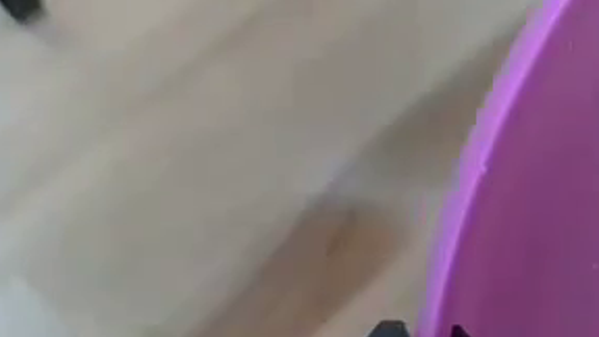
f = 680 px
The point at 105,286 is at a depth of 24.7 centimetres.
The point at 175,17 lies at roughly 28.0 centimetres from the camera.
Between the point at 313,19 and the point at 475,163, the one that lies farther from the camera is the point at 313,19.
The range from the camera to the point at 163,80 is 27.2 centimetres.
